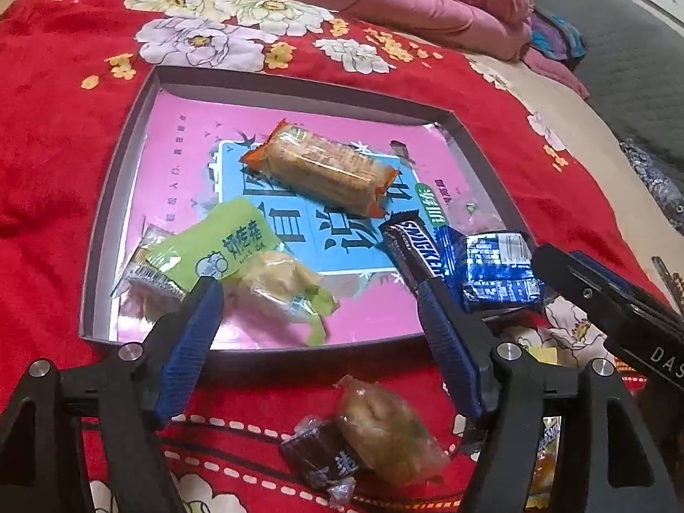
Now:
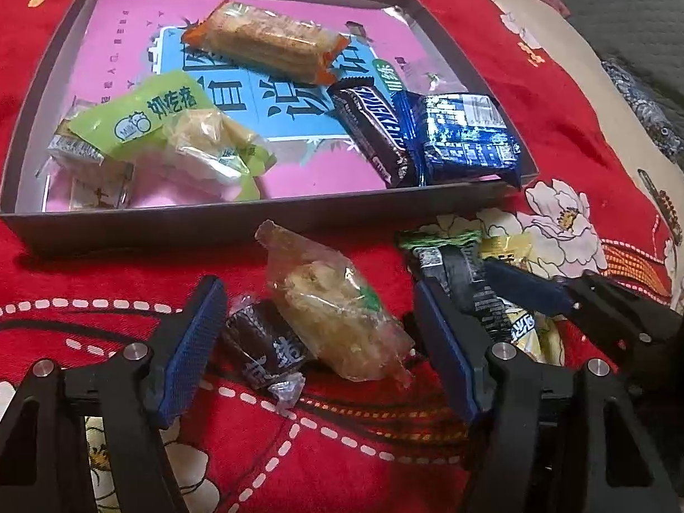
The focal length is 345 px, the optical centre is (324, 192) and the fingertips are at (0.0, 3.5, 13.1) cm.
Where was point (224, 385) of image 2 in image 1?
[286, 485]
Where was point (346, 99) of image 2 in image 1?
[395, 235]
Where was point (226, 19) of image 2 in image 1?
[286, 146]
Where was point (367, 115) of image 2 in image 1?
[413, 253]
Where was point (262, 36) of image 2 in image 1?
[320, 169]
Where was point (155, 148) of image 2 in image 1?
[230, 286]
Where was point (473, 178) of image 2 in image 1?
[503, 310]
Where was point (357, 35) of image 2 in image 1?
[400, 156]
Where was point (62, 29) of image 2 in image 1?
[125, 133]
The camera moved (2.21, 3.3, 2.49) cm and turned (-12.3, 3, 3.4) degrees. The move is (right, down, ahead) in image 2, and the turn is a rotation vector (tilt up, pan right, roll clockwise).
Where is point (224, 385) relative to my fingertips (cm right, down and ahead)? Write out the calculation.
Same point in image 1: (286, 485)
Lens distortion: too large to triangulate
Depth ≈ 11.3 cm
Right of the camera ≈ -3.8 cm
Down from the camera ≈ 7.4 cm
Offset = (right, down, depth) - fingertips = (-3.8, 7.4, 11.3) - (0.0, 3.5, 13.1) = (-3.8, 3.9, -1.8) cm
Between the fingers? no
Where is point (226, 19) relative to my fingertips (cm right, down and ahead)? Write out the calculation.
Same point in image 1: (286, 146)
Lens distortion: too large to triangulate
Depth ≈ 19.7 cm
Right of the camera ≈ -6.3 cm
Down from the camera ≈ -11.3 cm
Offset = (right, down, depth) - fingertips = (-6.3, -11.3, 19.7) - (0.0, 3.5, 13.1) = (-6.3, -14.8, 6.6) cm
Between the fingers? no
